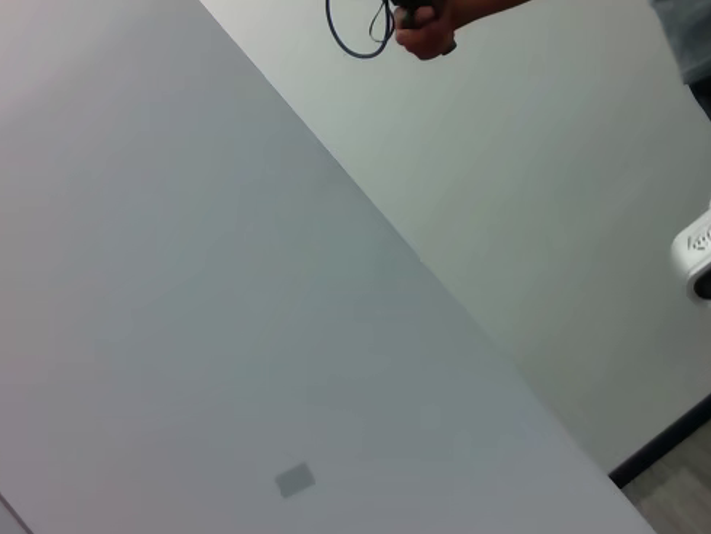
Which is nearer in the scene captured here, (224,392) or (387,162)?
(224,392)

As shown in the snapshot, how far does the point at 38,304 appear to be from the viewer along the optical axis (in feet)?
2.516

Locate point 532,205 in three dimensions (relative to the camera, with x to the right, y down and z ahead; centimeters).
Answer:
(48.6, -16.8, 245.5)

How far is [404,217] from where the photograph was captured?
244.0 centimetres

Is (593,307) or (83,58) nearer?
(83,58)

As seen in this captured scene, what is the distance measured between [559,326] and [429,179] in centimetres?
58.4

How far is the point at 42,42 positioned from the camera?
76.6cm

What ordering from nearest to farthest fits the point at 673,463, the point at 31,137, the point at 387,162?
1. the point at 31,137
2. the point at 387,162
3. the point at 673,463

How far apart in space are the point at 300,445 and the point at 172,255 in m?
0.200

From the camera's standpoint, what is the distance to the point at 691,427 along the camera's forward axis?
9.325 ft

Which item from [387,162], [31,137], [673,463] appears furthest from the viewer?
[673,463]

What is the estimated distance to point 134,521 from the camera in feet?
2.518

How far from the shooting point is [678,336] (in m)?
2.705

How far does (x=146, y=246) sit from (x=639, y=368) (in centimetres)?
223.0

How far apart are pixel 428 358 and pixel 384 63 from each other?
1.722 meters

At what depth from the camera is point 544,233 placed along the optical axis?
2475 millimetres

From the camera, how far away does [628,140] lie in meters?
2.440

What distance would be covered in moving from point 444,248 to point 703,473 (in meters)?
1.180

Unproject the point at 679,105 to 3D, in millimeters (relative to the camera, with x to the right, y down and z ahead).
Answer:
(870, -436, 2432)

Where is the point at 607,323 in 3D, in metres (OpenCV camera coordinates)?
(0.729, 0.164, 2.627)

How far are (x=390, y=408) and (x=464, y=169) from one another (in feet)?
5.631

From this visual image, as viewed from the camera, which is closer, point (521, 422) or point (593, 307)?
point (521, 422)

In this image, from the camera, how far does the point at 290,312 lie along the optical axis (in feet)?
2.531
